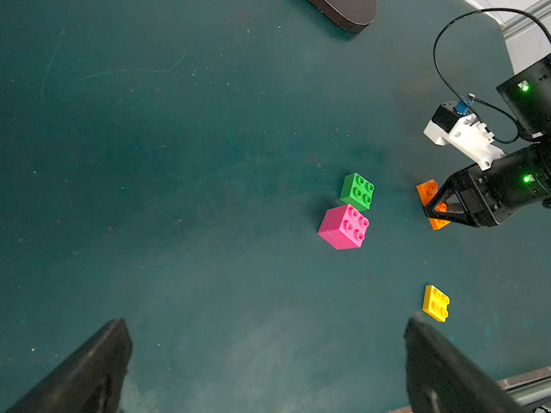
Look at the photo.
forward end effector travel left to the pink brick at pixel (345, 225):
19.0 cm.
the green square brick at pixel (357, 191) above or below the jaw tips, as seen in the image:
Above.
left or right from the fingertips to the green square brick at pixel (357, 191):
Right.
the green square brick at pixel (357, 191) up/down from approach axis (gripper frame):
Down 9.5 cm.
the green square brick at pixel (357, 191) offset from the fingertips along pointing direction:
24.3 cm.
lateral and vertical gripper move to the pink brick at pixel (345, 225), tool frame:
Right 7.6 cm and down 10.1 cm.
